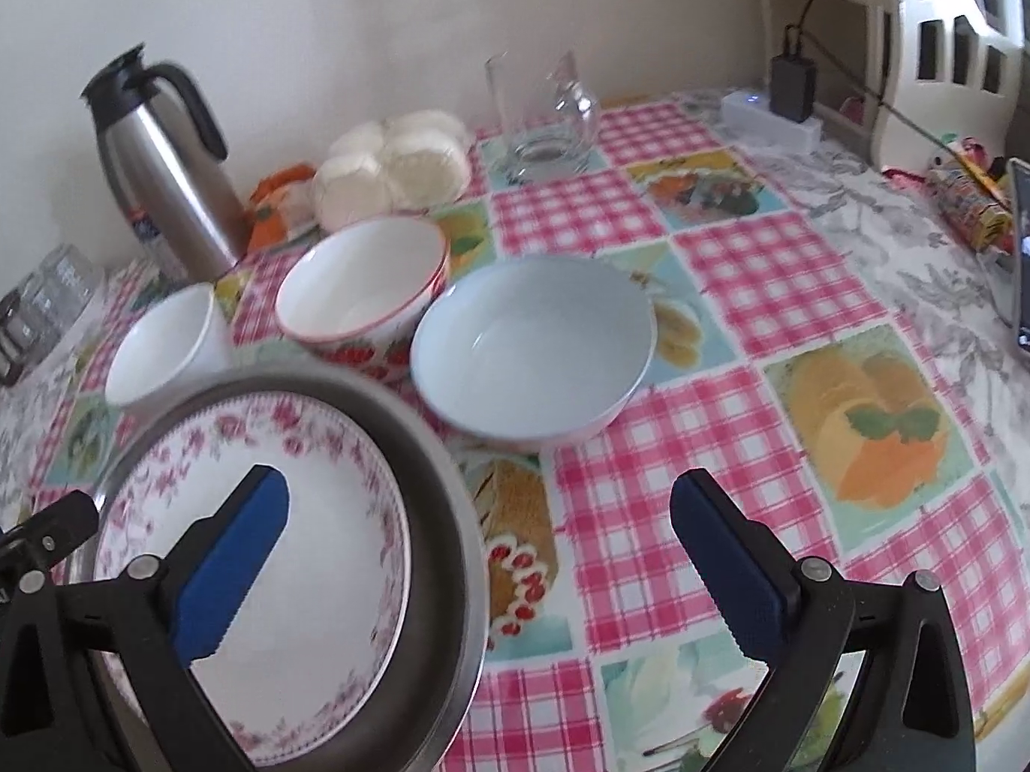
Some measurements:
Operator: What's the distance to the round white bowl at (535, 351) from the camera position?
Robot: 23.9 cm.
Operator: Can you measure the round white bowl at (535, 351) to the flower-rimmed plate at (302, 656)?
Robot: 18.6 cm.
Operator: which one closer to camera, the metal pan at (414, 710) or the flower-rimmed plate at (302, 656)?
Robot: The metal pan.
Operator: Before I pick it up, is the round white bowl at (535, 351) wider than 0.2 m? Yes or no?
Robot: No.
